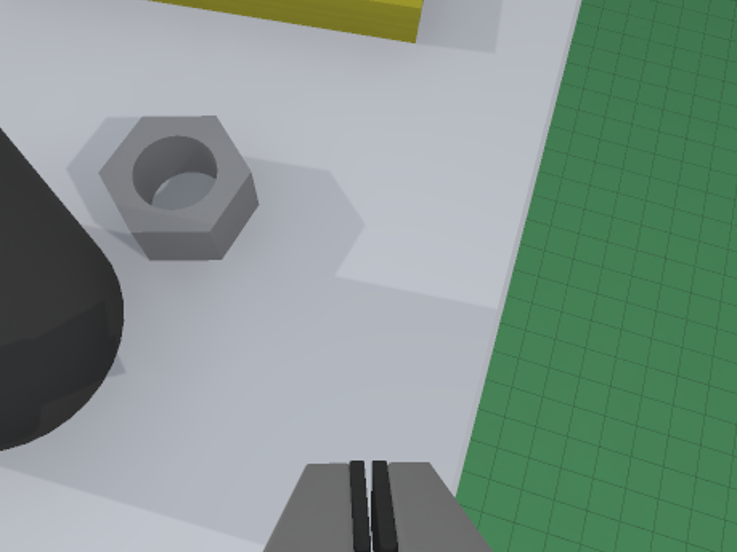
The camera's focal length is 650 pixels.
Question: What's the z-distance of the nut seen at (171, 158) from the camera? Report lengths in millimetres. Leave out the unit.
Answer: 203

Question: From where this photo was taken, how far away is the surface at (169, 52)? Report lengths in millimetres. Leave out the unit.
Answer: 230

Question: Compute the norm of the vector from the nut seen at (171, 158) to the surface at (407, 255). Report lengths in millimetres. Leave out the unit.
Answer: 80

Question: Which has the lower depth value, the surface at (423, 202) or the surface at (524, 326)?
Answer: surface at (423, 202)

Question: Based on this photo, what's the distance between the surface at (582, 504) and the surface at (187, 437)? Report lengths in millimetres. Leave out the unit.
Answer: 687

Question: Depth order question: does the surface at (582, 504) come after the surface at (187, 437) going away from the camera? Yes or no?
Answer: Yes

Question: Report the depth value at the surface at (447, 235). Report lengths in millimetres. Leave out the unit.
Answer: 208

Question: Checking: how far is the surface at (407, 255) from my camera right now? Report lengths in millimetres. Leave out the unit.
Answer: 205

